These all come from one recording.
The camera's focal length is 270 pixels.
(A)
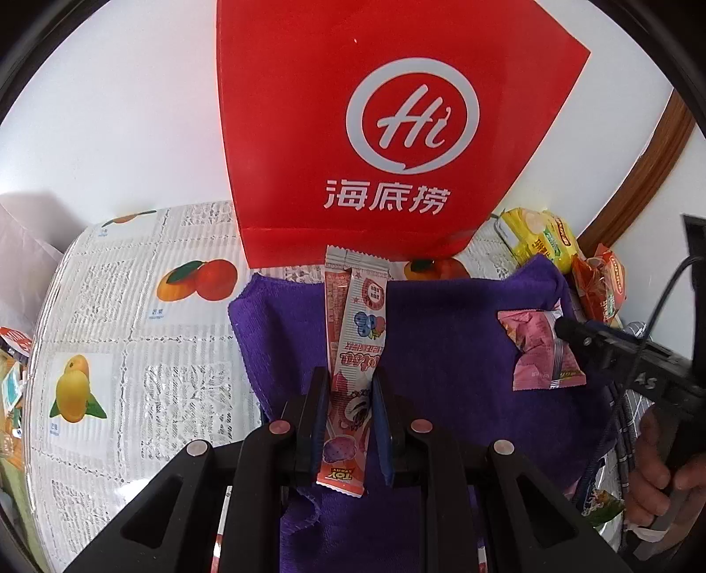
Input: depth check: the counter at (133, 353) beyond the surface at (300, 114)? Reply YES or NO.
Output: YES
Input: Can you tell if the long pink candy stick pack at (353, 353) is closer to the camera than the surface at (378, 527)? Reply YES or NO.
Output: YES
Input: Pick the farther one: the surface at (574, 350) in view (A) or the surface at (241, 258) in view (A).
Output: the surface at (241, 258) in view (A)
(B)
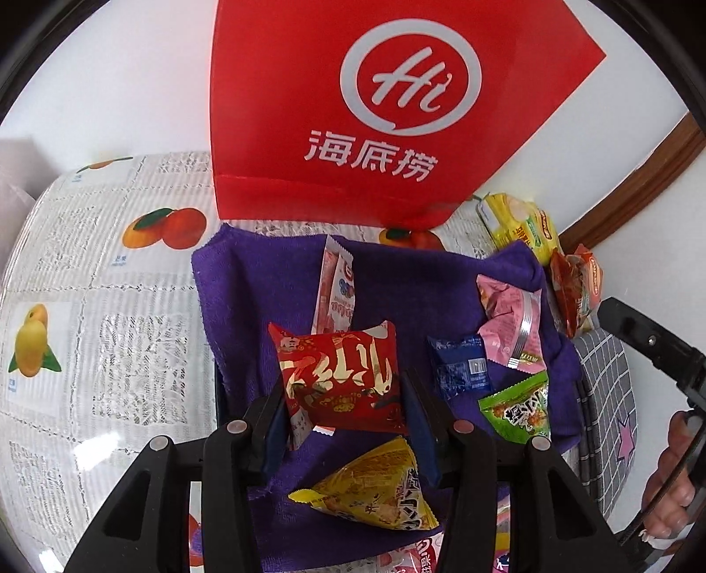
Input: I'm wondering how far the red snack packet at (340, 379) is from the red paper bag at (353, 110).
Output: 146 mm
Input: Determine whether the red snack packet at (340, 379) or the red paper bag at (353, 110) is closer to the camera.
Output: the red snack packet
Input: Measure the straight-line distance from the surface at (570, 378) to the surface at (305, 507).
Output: 283 mm
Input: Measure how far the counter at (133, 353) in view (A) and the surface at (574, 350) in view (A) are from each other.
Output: 347 mm
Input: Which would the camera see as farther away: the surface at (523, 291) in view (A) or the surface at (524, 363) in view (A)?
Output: the surface at (523, 291) in view (A)
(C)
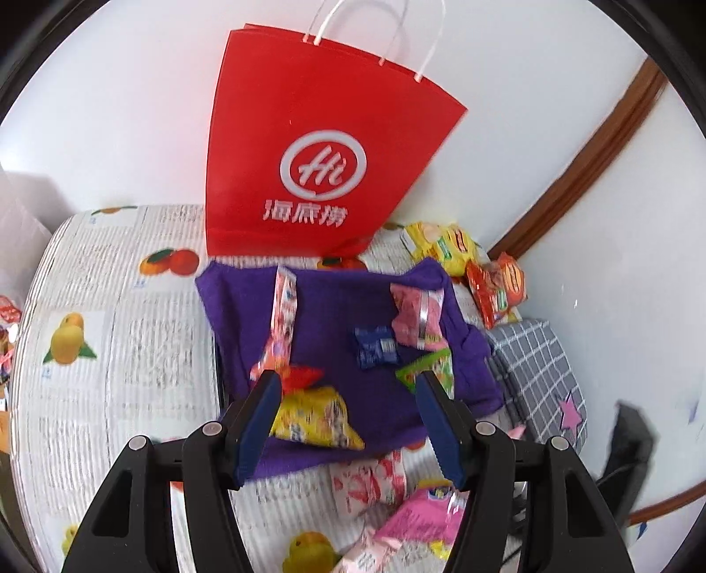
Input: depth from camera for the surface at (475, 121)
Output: 325 mm
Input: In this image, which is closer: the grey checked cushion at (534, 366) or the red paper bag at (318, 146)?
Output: the red paper bag
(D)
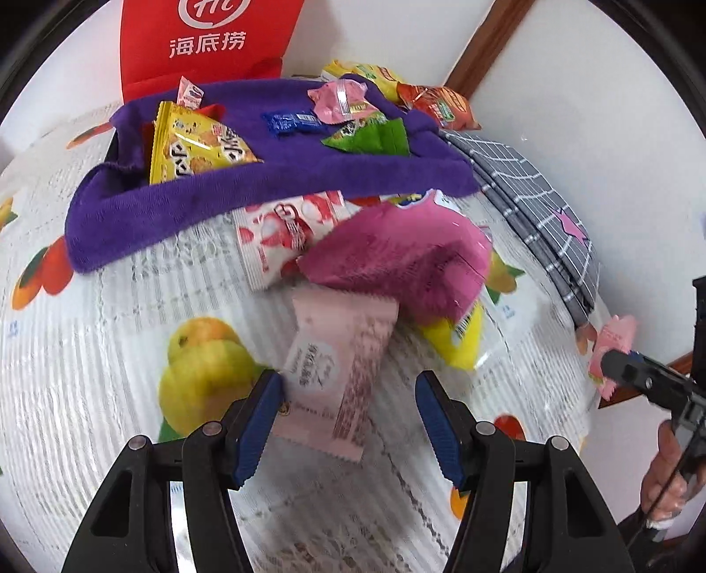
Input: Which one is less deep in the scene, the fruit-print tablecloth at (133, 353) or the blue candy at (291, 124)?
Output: the fruit-print tablecloth
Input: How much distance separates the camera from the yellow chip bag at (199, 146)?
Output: 129 mm
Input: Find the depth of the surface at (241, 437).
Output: 70 mm
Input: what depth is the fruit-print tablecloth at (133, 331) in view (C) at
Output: 222 mm
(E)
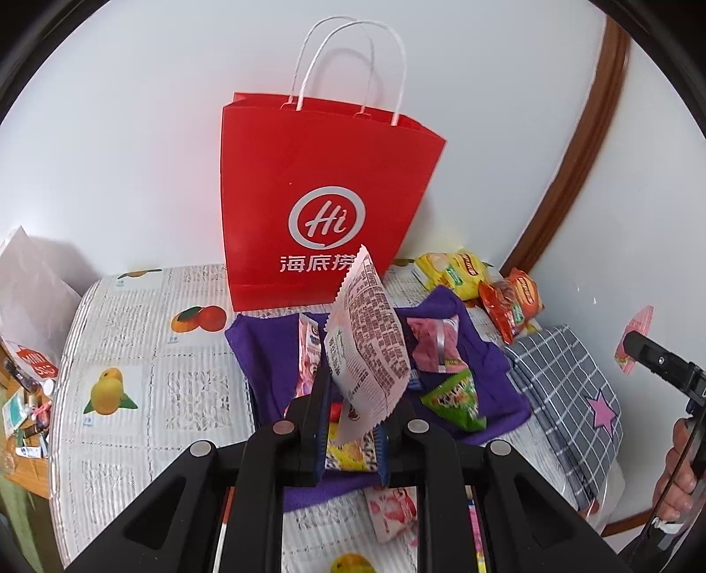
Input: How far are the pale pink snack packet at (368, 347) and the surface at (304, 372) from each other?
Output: 211 mm
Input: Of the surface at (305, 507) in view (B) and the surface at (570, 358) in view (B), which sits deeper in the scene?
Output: the surface at (570, 358) in view (B)
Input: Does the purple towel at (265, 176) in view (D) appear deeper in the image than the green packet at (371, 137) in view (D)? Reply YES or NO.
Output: NO
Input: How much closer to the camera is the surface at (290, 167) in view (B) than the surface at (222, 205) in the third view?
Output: 79 mm
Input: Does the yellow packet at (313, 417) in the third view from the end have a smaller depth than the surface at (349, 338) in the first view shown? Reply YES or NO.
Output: NO
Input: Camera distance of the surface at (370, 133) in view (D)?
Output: 197 mm
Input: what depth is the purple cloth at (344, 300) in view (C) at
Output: 345 mm
